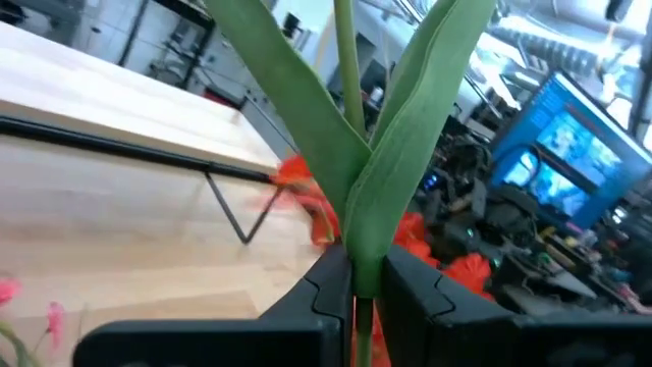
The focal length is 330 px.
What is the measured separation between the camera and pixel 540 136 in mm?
1090

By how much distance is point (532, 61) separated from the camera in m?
3.98

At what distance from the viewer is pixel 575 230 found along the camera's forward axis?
4.400ft

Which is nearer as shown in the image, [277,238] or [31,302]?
[31,302]

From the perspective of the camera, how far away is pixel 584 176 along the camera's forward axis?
1217 millimetres

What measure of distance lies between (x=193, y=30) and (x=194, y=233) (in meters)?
3.35

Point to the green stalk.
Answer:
[364, 305]

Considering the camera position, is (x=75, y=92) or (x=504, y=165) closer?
(x=75, y=92)

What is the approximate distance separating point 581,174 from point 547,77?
0.43 metres

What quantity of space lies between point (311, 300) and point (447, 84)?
0.07 m

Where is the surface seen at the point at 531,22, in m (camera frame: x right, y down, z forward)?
(2.414, -1.954, 3.890)

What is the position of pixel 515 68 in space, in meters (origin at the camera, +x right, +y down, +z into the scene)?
(2.371, -1.496, 4.143)

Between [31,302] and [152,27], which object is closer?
[31,302]

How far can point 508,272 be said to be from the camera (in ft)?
3.51

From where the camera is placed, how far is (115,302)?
33.7 cm

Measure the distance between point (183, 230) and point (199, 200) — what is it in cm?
9.9

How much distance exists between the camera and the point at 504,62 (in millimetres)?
4228

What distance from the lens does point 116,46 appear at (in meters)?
2.89
